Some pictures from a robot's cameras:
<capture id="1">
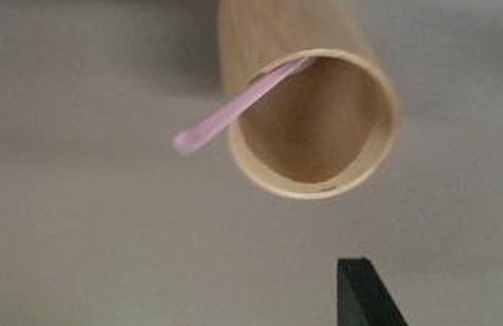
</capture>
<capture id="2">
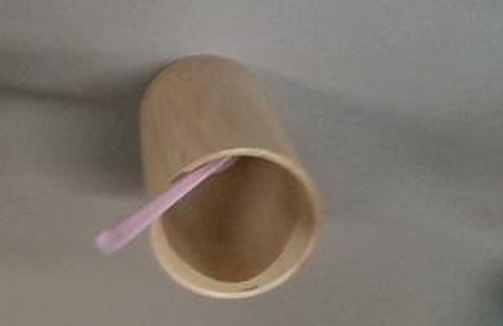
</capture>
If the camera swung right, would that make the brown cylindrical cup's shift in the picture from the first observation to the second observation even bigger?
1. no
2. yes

2

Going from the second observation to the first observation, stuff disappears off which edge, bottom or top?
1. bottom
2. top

2

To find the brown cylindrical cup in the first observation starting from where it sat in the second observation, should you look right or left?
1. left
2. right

2

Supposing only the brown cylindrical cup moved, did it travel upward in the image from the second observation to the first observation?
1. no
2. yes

2

